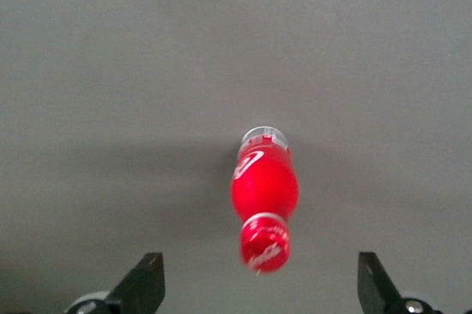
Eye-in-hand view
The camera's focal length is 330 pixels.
### The coke bottle at (x=265, y=196), left or right of the fingertips, and how much, in millimeters? Count right as positive.
+2

### how far in front of the tool tip is the coke bottle at (x=265, y=196), along the approach
Measure in millimeters.
44

### on the wrist cam picture how far up or down is the coke bottle at (x=265, y=196) from where the fingers aim
Measure in millimeters. Positive means down.
-17

